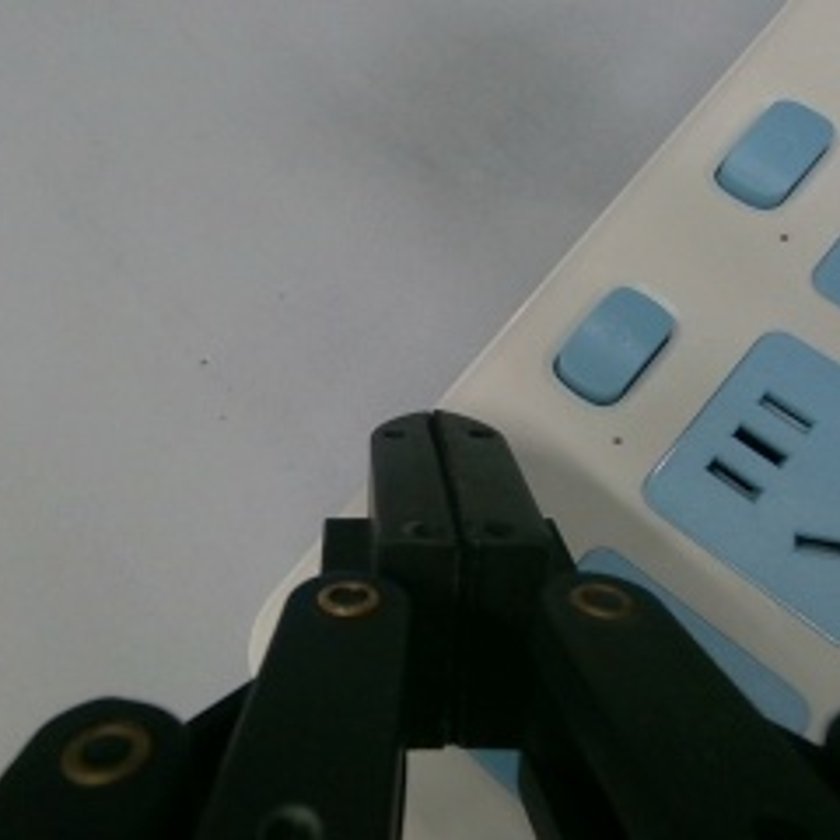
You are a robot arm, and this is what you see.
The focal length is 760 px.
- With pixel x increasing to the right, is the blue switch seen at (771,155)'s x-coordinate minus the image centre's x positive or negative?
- positive
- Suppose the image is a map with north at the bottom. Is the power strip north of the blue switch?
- yes
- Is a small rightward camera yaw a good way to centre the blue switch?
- yes
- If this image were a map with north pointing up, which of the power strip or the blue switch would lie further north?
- the blue switch
